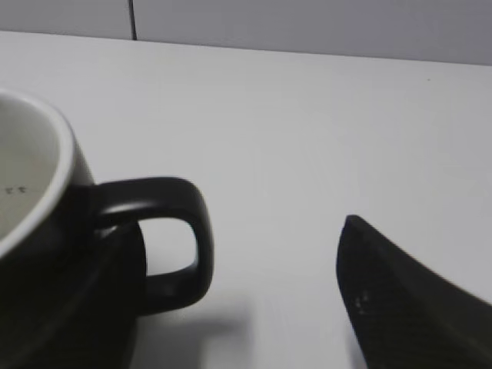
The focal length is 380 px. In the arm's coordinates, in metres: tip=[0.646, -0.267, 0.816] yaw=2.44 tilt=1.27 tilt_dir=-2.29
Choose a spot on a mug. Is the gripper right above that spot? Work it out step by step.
Mug: pixel (57, 214)
Going straight down, the gripper lands at: (239, 313)
Error right in the image: about -0.041 m
Error up in the image: about -0.021 m, after correcting for the viewing angle (in raw pixels, the point is above the landing spot)
Image right, in the arm's axes = (cos(yaw), sin(yaw)) = (cos(2.44), sin(2.44)) = (-0.764, 0.645)
Image up, in the arm's axes = (-sin(yaw), cos(yaw)) = (-0.645, -0.764)
Move = error right * image right + error up * image up = -0.041 * (-0.764, 0.645) + (-0.021) * (-0.645, -0.764) = (0.045, -0.010) m
New position = tip + move = (0.646, -0.267) + (0.045, -0.010) = (0.691, -0.277) m
Distance to move = sqrt(0.045^2 + (-0.010)^2) = 0.046 m
Lined up (within 0.02 m)? 0.046 >= 0.02, so no
